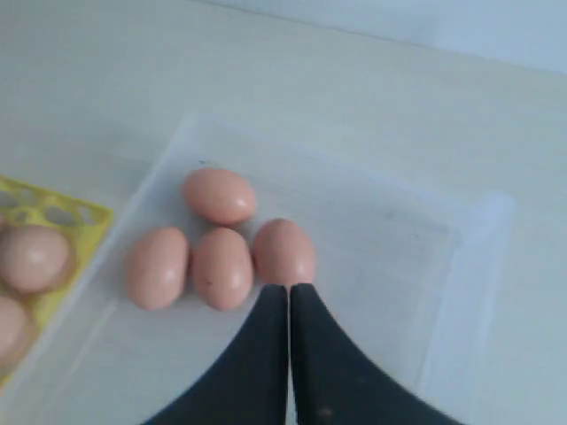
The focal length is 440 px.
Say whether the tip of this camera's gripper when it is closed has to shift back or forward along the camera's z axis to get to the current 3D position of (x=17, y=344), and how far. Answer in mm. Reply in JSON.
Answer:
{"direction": "forward", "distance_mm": 126}

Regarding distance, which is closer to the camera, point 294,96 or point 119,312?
point 119,312

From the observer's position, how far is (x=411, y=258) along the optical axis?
344 millimetres

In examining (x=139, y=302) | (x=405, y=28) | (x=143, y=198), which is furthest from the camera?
(x=405, y=28)

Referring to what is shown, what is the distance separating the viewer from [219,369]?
0.252ft

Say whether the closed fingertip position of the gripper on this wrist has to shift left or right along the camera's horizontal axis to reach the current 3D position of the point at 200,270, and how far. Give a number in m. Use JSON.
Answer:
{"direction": "left", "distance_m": 0.054}

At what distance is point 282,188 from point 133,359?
168 millimetres

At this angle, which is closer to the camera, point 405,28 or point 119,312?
point 119,312

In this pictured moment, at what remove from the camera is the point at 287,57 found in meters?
0.43

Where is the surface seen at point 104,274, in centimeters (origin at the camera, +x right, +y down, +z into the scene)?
(-13.0, 5.8, 32.1)

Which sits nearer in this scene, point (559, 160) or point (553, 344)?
point (553, 344)

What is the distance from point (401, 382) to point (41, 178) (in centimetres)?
31.3

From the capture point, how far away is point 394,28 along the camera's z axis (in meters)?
0.43

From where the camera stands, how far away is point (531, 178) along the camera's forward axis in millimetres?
382

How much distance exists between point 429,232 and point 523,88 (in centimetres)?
18.8

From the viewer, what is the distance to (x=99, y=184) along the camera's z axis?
35.4 centimetres

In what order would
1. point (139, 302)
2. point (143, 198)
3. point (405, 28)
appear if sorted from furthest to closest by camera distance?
point (405, 28) > point (143, 198) > point (139, 302)

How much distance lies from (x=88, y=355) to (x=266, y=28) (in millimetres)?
331

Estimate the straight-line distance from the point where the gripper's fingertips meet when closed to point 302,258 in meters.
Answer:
0.17

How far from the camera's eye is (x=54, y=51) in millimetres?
408

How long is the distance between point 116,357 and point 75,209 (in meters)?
0.11

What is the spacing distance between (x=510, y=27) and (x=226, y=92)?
0.26 meters

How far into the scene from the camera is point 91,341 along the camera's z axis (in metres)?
0.30

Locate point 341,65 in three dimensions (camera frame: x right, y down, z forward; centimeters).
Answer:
(5.8, -12.5, 42.7)

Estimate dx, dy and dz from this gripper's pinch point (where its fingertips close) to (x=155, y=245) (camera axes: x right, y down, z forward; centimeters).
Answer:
(-8.4, 0.0, 16.5)

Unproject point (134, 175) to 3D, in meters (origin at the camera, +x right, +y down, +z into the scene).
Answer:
(-0.121, -0.015, 0.360)

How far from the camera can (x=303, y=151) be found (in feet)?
1.25
